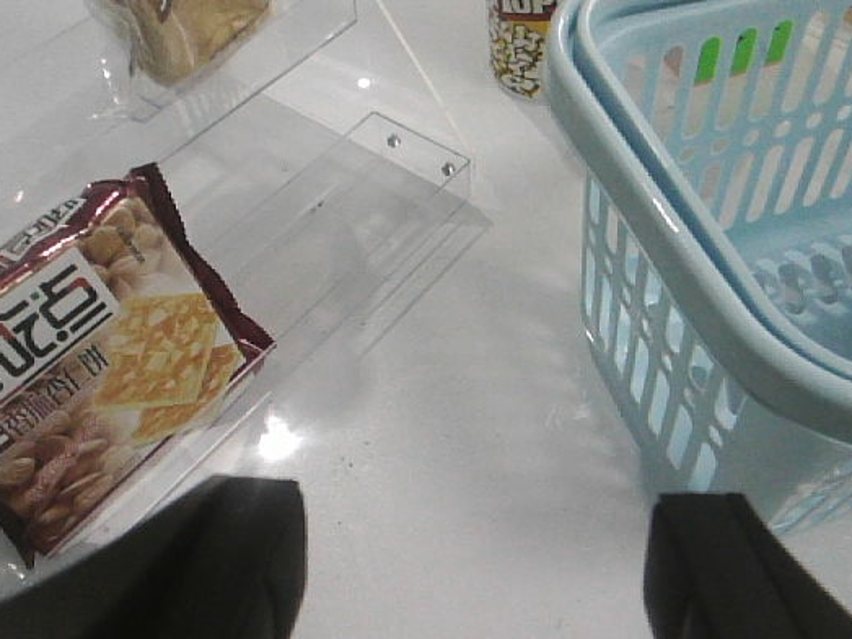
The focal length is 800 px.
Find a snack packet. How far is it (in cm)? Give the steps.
Pixel: (111, 343)
Edge pixels: (0, 249), (154, 449)
Apparent size = √((154 − 0)² + (449 − 249)²) = 252 px
True size ≈ 11.0 cm
Distance from the camera = focal length × true size / apparent size = 800 × 11.0 / 252 = 34.9 cm
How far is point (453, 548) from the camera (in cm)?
38.4
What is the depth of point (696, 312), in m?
0.246
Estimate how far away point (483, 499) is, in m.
0.398
